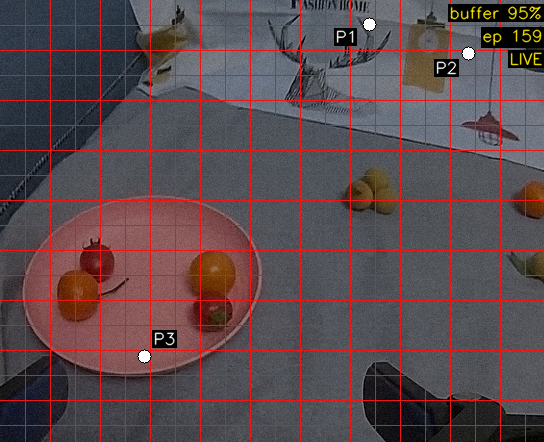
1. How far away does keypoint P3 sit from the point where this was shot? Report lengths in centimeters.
38
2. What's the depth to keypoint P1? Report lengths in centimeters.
71
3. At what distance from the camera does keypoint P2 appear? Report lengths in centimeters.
70
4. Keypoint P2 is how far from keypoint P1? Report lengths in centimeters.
15
